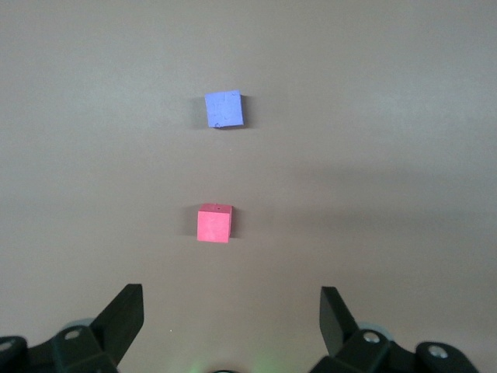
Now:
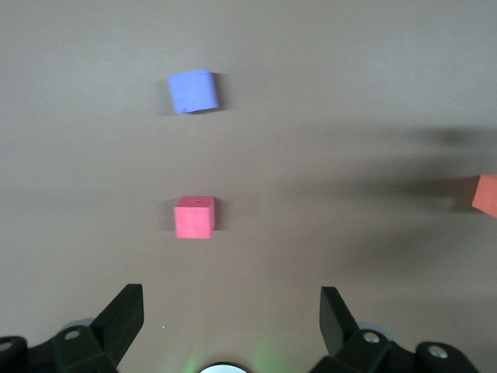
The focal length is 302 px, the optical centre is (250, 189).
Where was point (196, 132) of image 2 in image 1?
[222, 146]
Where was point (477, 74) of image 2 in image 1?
[470, 113]
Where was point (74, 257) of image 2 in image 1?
[93, 255]
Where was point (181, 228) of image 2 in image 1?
[202, 231]
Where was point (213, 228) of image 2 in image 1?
[230, 235]
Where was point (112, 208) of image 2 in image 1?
[136, 210]
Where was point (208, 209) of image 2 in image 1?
[229, 215]
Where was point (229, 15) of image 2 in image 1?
[260, 47]
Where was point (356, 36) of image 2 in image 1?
[368, 74]
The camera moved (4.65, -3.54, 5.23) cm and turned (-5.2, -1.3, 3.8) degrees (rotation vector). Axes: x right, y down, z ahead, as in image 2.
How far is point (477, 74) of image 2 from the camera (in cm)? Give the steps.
Match in image 1: (470, 113)
Lens distortion: small
With the camera's turn undone = (470, 113) rotated by (5.2, 1.3, -3.8) degrees = (481, 66)
Shift in y = 66 − 74 = -8 px, too small to triangulate
Depth by eye ≈ 50.6 cm
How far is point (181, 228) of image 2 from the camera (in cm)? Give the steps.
Match in image 1: (202, 231)
Lens distortion: small
With the camera's turn undone = (202, 231) rotated by (5.2, 1.3, -3.8) degrees = (211, 206)
Shift in x = 211 − 181 = 30 px
Pixels from centre = 211 − 250 = -39 px
Depth = (focal length × move right − pixels from centre × move ahead) / shift = (302 × 4.65 − (-39) × 5.23) / 30 = (1404.3 − (-203.97)) / 30 = 1608.27 / 30 = 53.6 cm
